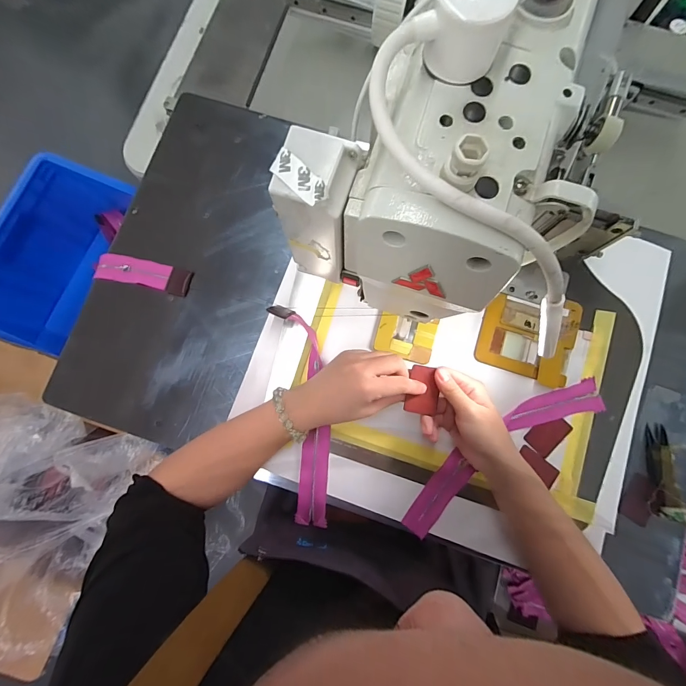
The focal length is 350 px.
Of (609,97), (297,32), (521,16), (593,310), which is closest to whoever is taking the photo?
(521,16)

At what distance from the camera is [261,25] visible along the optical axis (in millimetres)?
524

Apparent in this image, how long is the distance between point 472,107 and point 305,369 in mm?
312

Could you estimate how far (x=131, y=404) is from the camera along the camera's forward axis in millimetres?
423

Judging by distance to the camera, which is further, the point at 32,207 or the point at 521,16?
the point at 32,207

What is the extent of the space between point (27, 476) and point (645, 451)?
2.970ft

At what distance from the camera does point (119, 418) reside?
0.417 meters

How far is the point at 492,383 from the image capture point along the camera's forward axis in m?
0.424

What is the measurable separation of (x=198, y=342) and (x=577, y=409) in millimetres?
473

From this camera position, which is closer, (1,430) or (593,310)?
(593,310)

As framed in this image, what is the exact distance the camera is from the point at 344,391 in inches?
13.10

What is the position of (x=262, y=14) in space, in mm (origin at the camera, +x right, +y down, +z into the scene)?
(-122, -500, 526)

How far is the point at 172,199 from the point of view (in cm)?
45.9

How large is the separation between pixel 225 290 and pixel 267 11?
448 mm

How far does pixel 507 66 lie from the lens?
0.193 m

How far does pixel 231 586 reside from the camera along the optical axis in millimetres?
282

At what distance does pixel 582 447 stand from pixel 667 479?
0.315 feet

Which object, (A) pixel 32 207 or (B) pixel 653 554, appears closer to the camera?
(B) pixel 653 554

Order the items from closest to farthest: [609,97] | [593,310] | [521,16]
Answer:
[521,16] → [609,97] → [593,310]

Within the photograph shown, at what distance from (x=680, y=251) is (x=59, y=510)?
945mm

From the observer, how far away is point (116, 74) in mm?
1677

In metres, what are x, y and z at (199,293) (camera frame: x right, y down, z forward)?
(-0.186, -0.065, 0.449)

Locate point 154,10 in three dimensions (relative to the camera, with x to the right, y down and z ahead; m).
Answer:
(-0.881, -1.556, 1.616)
